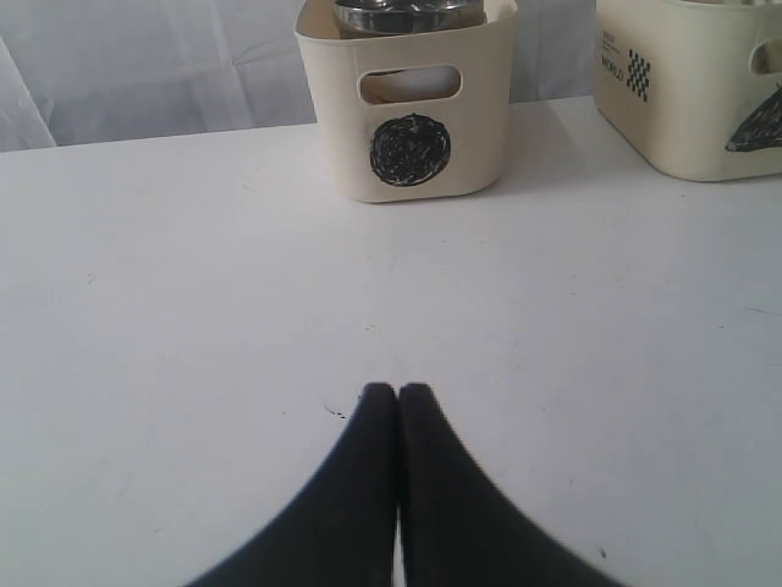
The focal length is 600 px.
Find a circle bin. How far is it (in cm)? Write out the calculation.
Pixel: (411, 110)
Endpoints: (312, 101), (508, 101)
Apparent size = 508 - 312 = 196 px
Actual size ≈ 15.8 cm
Depth = focal length × actual size / apparent size = 600 × 15.8 / 196 = 48.4 cm
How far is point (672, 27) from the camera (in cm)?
45.5
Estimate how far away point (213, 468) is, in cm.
31.1
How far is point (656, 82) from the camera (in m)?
0.494
